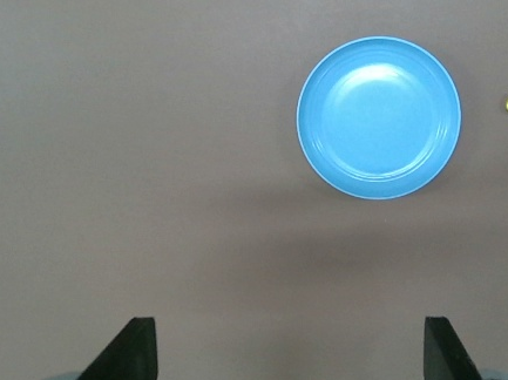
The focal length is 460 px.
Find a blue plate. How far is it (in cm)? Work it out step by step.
Pixel: (378, 114)
Edge pixels: (297, 117), (460, 117)
Size in the image = 460 - 297 = 163 px
Real size: about 19.5 cm
Distance from the camera = focal length * real size / size in the image = 460 * 19.5 / 163 = 55.0 cm
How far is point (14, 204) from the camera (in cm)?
62.0
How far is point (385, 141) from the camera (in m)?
0.568
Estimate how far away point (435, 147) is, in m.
0.560
